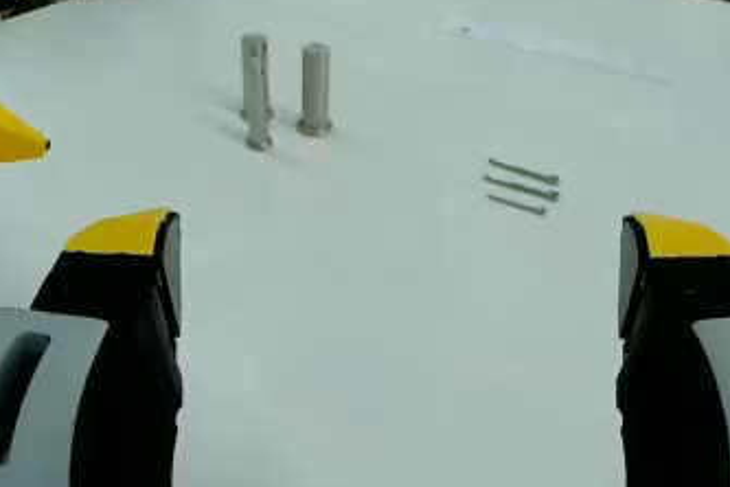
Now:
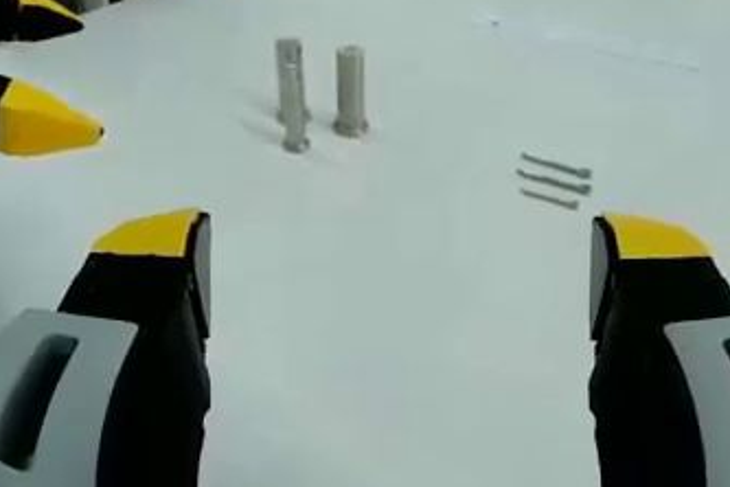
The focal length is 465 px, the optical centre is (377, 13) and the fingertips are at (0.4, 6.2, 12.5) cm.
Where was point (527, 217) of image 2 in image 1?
[496, 222]
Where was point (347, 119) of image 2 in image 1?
[311, 119]
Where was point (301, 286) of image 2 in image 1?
[266, 286]
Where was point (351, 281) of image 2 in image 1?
[316, 282]
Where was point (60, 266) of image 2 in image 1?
[27, 266]
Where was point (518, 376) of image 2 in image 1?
[491, 379]
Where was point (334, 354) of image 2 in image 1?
[301, 355]
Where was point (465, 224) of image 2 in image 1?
[431, 227]
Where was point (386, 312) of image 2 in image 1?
[352, 314]
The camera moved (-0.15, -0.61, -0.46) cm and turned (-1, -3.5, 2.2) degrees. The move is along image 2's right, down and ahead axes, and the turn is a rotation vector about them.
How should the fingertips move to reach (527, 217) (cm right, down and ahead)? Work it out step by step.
Match in image 1: (496, 222)
Lens distortion: too large to triangulate
Estimated depth: about 25.0 cm
Right of the camera: about 9.0 cm
Down from the camera: about 12.2 cm
From the fingertips = (right, down, depth) - fingertips = (9.0, 12.2, 25.0) - (0.4, 6.2, 12.5) = (8.6, 6.0, 12.5) cm
Would the fingertips close on that exact spot? no
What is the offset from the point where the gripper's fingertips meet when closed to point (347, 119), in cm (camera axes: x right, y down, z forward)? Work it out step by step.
Match in image 1: (311, 119)
Lens distortion: small
With the camera's turn undone = (311, 119) rotated by (1, 3.5, -2.2) degrees = (344, 112)
Parallax in y = 112 - 119 = -7 px, too small to triangulate
Estimated depth: about 32.9 cm
Right of the camera = (x - centre x) * depth / focal length = (347 - 377) * 32.9 / 465 = -2.1 cm
Down from the camera = (y - centre y) * depth / focal length = (119 - 13) * 32.9 / 465 = 7.5 cm
From the fingertips = (right, down, depth) - fingertips = (-2.1, 7.5, 32.9) - (0.4, 6.2, 12.5) = (-2.5, 1.3, 20.4) cm
Would the fingertips close on that exact spot? no
